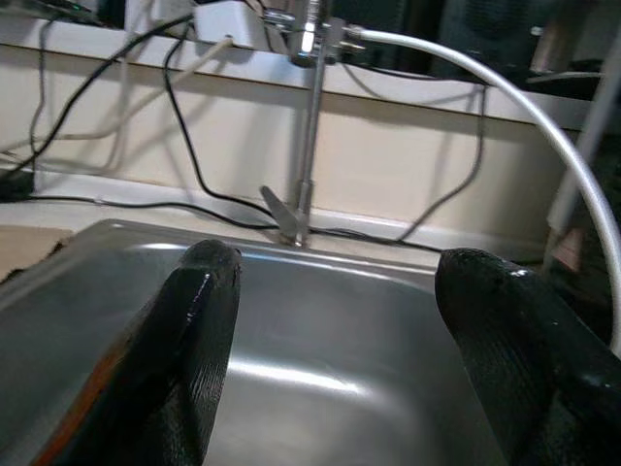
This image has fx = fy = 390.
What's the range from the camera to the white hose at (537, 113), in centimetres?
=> The white hose at (537, 113) sits about 26.7 centimetres away.
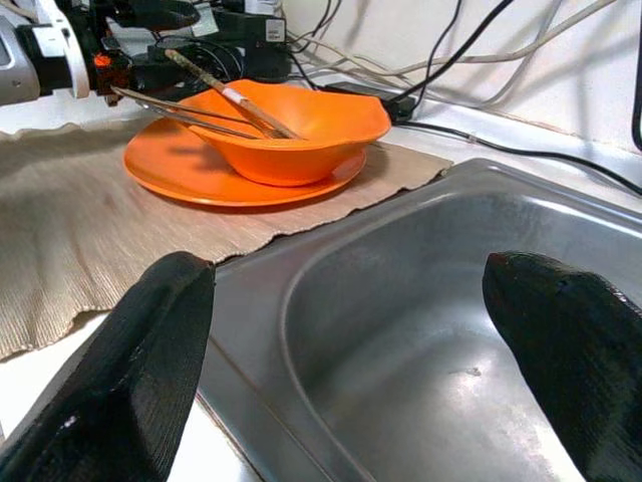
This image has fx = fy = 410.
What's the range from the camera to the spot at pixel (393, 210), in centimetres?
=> The spot at pixel (393, 210) sits about 34.6 centimetres away.
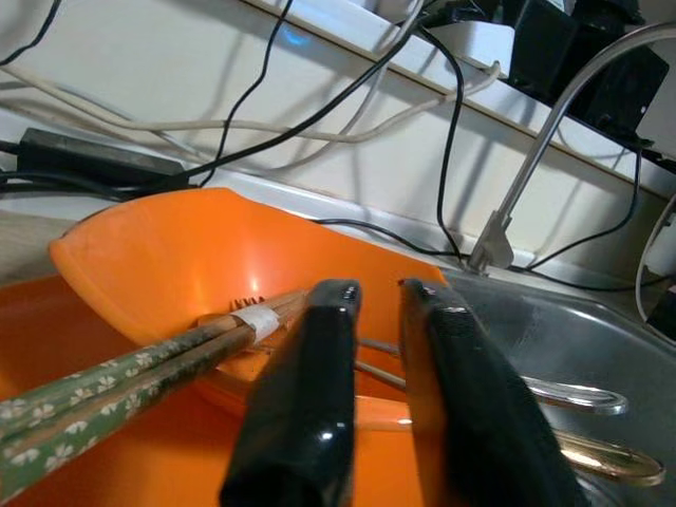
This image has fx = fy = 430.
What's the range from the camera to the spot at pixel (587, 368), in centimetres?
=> The spot at pixel (587, 368) sits about 62.1 centimetres away.
